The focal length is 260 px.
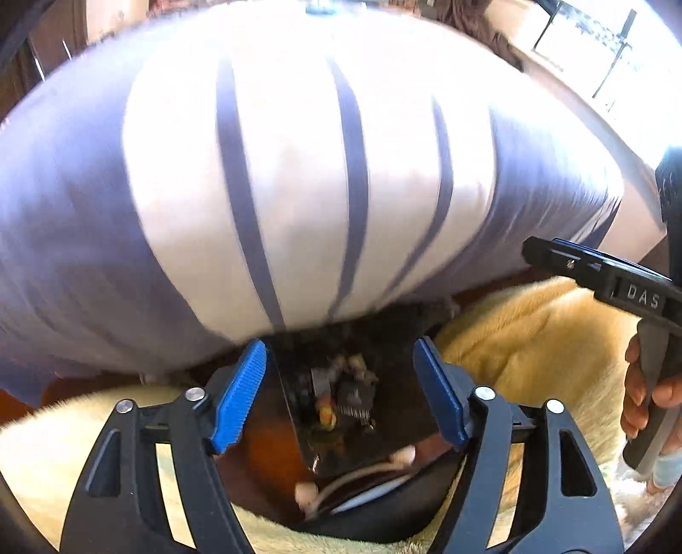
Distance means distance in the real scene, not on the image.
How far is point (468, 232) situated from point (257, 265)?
0.458 feet

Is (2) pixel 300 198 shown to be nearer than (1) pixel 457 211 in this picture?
Yes

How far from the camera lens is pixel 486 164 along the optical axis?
131 mm

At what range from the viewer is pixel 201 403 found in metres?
0.067

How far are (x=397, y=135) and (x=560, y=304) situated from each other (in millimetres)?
307

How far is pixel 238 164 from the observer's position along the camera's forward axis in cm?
9.2

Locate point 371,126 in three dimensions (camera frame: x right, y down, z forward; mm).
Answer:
(13, -66, 104)

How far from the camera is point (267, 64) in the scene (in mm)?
86

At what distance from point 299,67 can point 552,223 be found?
275mm

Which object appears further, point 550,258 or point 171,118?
point 550,258

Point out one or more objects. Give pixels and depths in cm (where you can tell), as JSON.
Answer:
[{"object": "yellow fleece blanket", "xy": [533, 341], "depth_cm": 26.7}, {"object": "dark bin", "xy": [384, 443]}, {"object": "large striped cushion", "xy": [299, 171], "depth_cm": 10.2}]

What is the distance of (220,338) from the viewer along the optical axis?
18.2 cm

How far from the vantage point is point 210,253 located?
108 mm

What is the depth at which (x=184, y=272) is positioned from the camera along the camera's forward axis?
108 millimetres

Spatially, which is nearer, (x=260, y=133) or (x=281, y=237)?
(x=260, y=133)

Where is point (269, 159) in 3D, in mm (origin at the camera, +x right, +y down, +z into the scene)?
(-29, -46, 95)

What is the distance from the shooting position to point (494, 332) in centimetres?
33.1

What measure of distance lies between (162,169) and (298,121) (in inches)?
2.32
